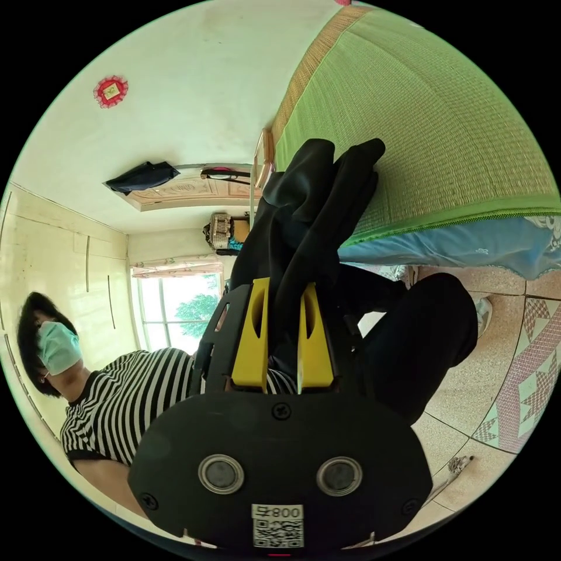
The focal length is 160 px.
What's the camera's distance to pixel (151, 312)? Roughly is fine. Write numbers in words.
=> Three hundred ninety-six centimetres.
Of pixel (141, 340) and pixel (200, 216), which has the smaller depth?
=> Pixel (200, 216).
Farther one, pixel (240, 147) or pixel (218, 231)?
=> Pixel (218, 231).
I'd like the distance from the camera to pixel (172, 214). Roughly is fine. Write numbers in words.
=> Two hundred eighty-two centimetres.
